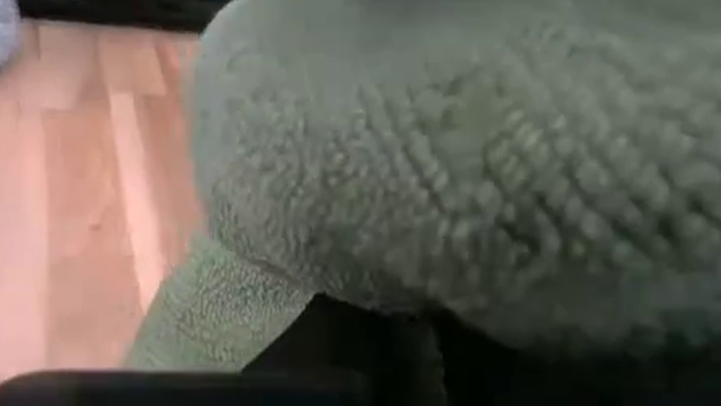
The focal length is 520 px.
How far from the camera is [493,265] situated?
6.1 centimetres

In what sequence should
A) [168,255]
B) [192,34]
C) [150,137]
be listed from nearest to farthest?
[168,255]
[150,137]
[192,34]

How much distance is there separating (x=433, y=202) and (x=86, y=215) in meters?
0.293

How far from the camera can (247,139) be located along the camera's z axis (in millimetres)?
70

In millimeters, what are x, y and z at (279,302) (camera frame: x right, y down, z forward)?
(-12, 14, 75)

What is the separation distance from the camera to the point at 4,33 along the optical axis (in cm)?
33.3

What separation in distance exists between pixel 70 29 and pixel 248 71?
1.371 ft

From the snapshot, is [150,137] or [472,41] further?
[150,137]

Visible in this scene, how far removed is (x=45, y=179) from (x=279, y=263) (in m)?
0.292

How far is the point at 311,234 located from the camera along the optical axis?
0.069 metres

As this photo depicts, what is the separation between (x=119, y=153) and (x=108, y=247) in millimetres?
77

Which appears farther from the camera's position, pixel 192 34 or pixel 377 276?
pixel 192 34

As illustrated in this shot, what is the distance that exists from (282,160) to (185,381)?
37 millimetres

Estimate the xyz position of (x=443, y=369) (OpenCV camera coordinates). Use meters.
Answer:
(0.012, 0.024, 0.076)

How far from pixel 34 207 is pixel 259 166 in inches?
11.03

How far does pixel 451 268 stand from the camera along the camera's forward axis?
2.48 inches

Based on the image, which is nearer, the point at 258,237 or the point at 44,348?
the point at 258,237

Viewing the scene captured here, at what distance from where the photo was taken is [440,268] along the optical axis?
0.064 m

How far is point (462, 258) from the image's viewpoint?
6.2cm

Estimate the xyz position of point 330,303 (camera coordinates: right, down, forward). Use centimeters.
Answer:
(-0.4, 1.4, 7.4)

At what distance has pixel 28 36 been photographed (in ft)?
1.248

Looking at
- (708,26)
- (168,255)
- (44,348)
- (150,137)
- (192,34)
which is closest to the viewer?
(708,26)

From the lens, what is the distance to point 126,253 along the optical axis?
295mm
